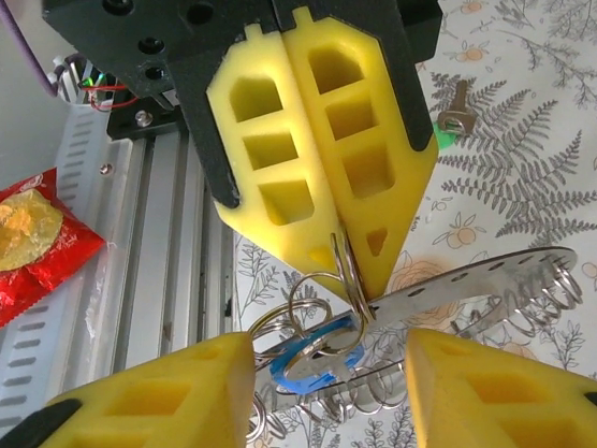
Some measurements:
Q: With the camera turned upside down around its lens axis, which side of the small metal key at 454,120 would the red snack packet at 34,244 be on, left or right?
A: Right.
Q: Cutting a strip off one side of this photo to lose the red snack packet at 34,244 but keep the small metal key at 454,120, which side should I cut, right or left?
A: Left.
